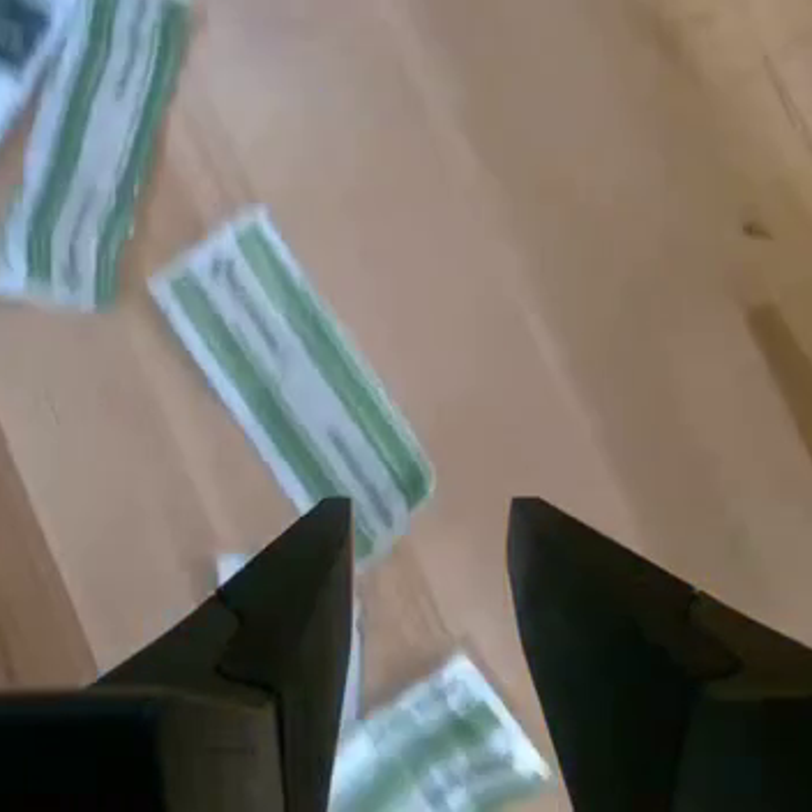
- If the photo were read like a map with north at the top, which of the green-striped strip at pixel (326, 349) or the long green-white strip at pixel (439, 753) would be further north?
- The green-striped strip
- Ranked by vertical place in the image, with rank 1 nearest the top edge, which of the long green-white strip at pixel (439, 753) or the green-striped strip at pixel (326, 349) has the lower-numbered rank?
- The green-striped strip
